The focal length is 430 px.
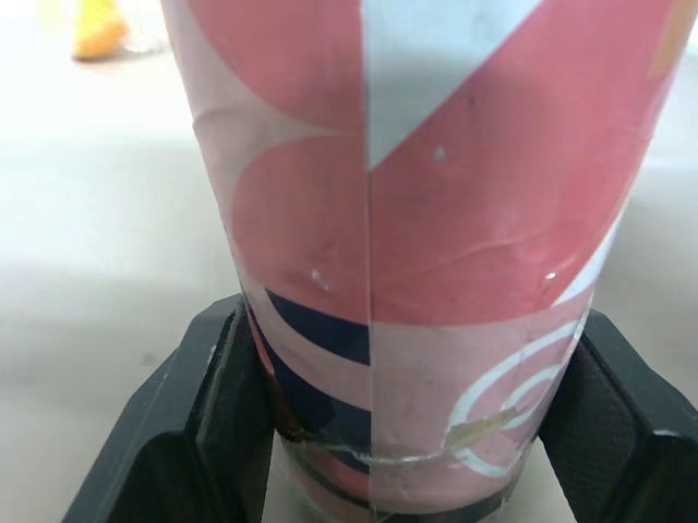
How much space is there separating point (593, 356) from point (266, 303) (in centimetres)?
5.2

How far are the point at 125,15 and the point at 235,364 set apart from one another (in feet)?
1.302

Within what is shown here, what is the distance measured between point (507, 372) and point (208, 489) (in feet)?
0.145

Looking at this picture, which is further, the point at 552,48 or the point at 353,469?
the point at 353,469

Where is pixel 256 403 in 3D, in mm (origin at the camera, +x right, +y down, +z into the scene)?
(-15, 23, 69)

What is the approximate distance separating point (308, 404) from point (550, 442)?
0.045 metres

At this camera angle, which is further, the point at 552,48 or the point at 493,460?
the point at 493,460

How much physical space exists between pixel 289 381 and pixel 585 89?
54 millimetres

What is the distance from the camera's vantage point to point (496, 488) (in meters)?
0.071

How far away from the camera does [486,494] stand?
0.070 meters

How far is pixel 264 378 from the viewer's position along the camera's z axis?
72 millimetres

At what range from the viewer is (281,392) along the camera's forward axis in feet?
0.223

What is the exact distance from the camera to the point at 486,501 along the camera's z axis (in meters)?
0.071

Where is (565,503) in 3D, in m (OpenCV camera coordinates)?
(0.040, 0.045, 0.078)

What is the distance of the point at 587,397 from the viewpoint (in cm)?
6.6

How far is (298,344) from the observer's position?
59 mm

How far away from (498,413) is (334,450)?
0.99 inches

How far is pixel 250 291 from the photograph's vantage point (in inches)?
2.40

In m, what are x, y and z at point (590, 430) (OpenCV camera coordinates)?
(0.038, 0.026, 0.066)

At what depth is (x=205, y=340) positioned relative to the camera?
0.068 metres
